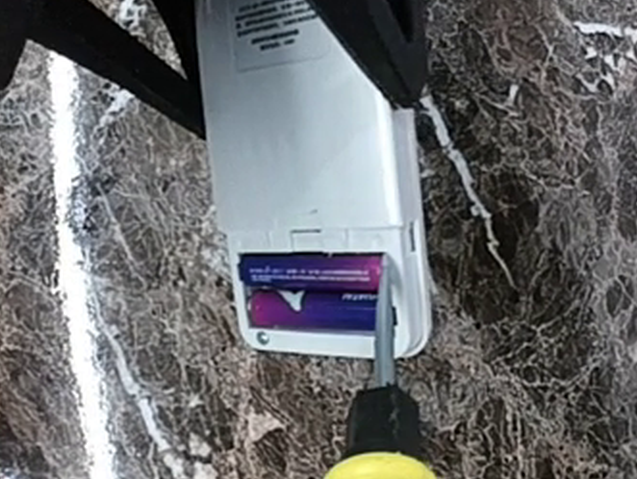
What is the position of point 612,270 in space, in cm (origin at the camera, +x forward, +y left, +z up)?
(28.6, -13.6, -1.6)

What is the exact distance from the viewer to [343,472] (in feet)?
0.303

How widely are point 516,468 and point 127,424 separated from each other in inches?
6.77

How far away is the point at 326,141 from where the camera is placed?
6.16 inches

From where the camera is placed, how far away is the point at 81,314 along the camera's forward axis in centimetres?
27.3

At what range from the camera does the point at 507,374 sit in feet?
0.920

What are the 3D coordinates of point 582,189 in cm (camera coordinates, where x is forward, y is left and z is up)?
(28.8, -12.2, 2.2)

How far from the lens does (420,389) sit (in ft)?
0.913

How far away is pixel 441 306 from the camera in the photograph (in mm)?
281

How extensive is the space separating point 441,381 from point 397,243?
14.1cm

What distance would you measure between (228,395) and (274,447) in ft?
0.097

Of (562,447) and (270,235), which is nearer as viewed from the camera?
(270,235)

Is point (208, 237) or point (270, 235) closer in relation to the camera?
point (270, 235)

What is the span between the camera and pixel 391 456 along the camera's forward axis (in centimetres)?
9.3

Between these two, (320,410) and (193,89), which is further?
(320,410)

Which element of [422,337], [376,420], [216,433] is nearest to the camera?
[376,420]

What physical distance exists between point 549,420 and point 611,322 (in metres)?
0.054

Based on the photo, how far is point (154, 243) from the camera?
0.277 meters

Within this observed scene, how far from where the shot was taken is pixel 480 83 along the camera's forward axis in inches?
11.38

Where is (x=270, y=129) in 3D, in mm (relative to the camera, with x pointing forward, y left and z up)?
(163, 12, 27)

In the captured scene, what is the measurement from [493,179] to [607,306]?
0.264ft

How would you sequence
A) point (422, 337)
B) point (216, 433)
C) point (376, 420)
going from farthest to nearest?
point (216, 433) → point (422, 337) → point (376, 420)

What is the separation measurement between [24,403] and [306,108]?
0.656 feet
